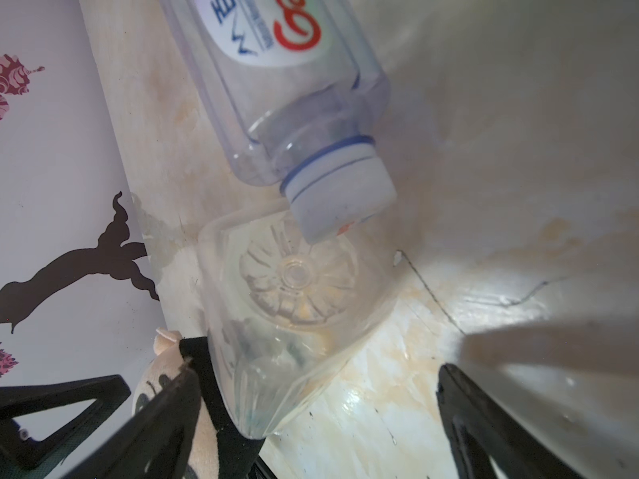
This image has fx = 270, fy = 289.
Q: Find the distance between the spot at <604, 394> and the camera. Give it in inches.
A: 2.9 in
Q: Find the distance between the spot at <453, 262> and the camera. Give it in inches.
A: 3.6 in
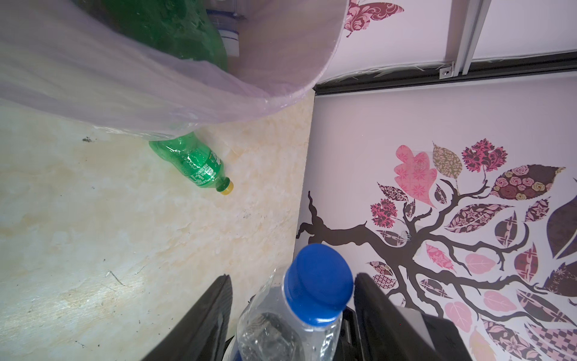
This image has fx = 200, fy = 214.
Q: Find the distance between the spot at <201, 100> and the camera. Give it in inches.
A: 3.1 in
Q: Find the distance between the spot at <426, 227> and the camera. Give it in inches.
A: 22.8 in
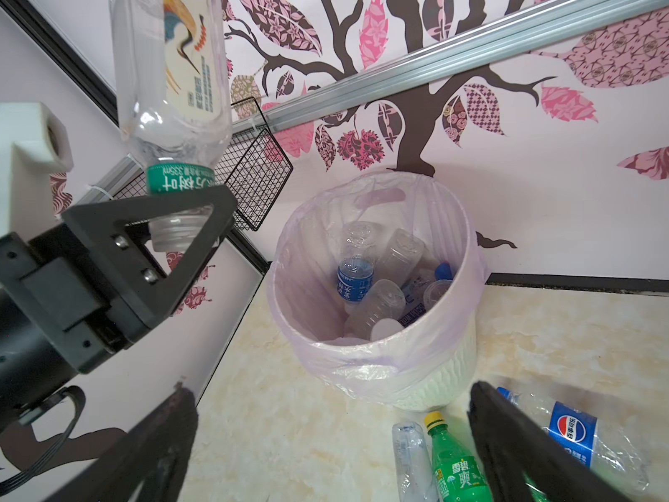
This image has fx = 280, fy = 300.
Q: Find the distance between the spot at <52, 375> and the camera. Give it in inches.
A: 5.5 in
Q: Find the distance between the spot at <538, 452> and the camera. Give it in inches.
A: 2.6 in
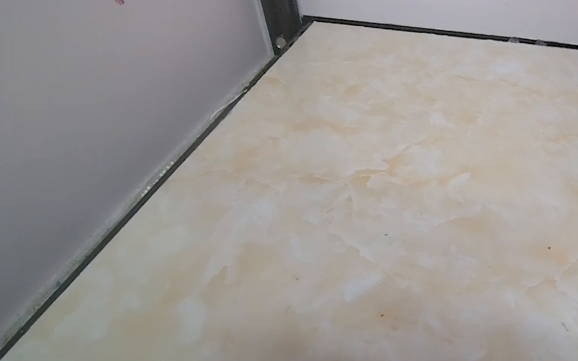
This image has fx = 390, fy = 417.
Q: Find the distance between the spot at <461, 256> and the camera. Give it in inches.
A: 7.9 in
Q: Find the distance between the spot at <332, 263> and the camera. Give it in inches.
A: 8.7 in
